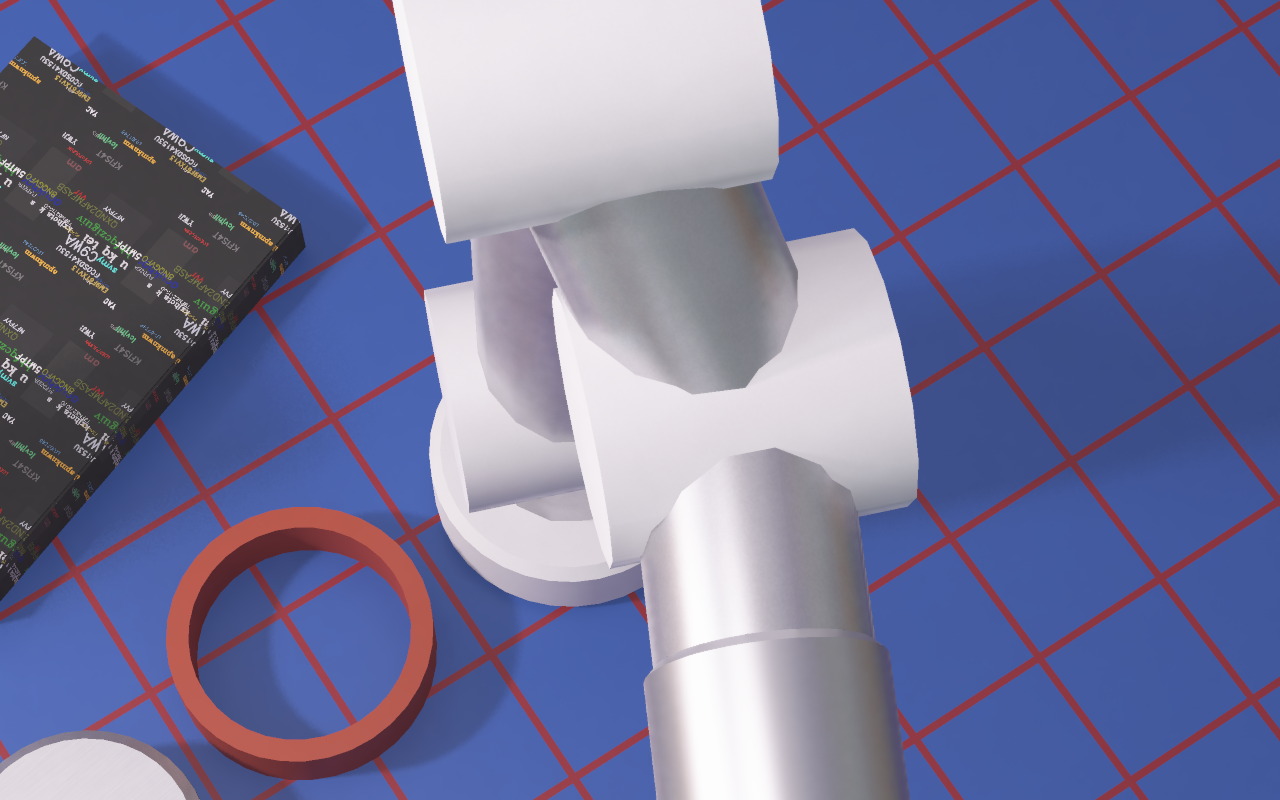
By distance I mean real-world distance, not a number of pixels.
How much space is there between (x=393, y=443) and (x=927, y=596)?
0.198m

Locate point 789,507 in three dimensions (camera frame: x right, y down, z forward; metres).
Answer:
(0.037, 0.027, 0.776)

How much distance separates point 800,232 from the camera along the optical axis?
3.771ft

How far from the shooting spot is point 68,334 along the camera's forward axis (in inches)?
43.61

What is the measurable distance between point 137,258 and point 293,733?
182 millimetres

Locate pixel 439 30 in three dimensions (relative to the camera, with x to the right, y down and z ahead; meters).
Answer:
(-0.046, -0.084, 0.709)

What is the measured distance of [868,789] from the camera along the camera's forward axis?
756 mm

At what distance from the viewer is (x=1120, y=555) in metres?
1.103

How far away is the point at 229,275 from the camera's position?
111.7 cm

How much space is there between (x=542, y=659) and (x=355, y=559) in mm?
76

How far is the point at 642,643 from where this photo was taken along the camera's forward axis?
1090 millimetres

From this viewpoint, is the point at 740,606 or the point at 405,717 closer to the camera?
the point at 740,606

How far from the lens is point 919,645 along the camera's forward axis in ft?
3.577

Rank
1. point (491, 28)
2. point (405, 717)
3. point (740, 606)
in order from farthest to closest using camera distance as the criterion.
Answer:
point (405, 717), point (740, 606), point (491, 28)

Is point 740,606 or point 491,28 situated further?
point 740,606

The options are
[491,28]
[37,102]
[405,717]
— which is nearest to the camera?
[491,28]

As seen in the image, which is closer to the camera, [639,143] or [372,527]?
[639,143]

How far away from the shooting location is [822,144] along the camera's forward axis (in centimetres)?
116.3

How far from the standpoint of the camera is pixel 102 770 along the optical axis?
103.5 cm

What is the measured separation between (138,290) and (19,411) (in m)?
0.061

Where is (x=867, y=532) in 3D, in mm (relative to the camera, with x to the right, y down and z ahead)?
(81, 47, 1106)

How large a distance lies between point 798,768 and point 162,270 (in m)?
0.443

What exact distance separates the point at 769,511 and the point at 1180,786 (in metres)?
0.350
